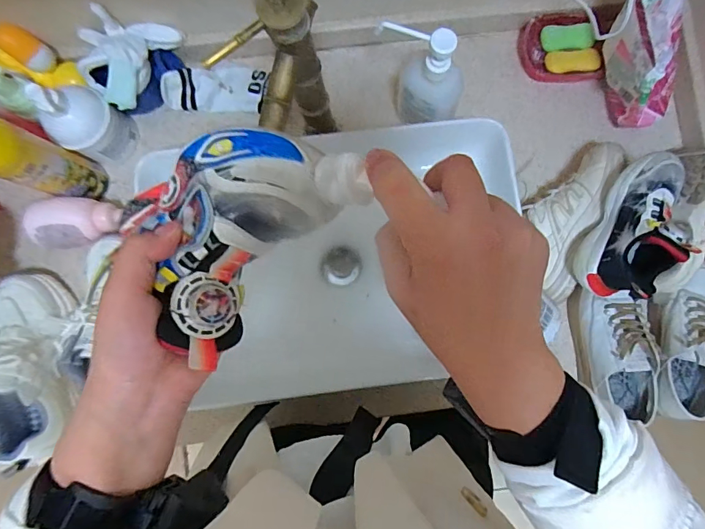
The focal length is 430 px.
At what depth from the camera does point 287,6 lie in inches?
15.50

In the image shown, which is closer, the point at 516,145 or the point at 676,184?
the point at 676,184

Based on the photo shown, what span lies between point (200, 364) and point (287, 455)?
235 millimetres

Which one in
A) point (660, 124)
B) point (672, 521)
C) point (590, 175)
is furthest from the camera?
point (660, 124)

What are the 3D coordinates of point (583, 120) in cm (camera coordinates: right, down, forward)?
(36.5, -22.7, 64.9)

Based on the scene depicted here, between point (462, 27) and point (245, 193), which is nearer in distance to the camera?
point (245, 193)

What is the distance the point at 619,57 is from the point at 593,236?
10.33 inches

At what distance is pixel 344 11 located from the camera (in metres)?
0.612

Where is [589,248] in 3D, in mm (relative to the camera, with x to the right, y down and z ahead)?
(303, -20, 526)

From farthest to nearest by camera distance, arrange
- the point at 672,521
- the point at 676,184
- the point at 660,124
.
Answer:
the point at 660,124, the point at 676,184, the point at 672,521

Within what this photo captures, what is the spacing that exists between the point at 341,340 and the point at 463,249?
1.469 ft

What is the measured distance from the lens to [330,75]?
675 mm

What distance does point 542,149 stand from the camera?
2.148 feet

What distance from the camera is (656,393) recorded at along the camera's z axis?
1.806ft

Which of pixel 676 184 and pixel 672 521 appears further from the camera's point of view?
pixel 676 184

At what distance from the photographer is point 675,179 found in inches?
19.38

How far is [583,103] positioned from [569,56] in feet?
0.243

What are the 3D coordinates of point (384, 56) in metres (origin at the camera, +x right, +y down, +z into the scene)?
(0.052, -0.327, 0.677)

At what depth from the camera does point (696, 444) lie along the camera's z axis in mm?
673

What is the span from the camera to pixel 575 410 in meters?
0.225

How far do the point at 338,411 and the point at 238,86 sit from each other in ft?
1.673

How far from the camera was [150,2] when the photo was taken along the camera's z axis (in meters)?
0.595

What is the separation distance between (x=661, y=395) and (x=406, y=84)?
544 millimetres
